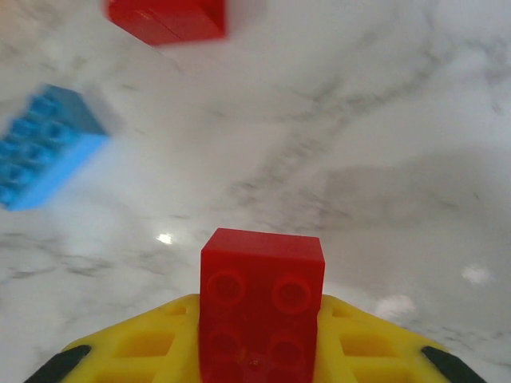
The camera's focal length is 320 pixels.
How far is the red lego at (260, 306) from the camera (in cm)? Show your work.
Actual size ≈ 2.9 cm
Edges: (200, 305), (318, 308)
Size in pixels = √((318 - 200)² + (308 - 305)²) = 118 px
Depth = focal length · actual size / size in pixels = 320 · 2.9 / 118 = 7.9 cm
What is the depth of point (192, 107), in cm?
15.1
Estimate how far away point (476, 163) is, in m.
0.125
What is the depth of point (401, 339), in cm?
6.6
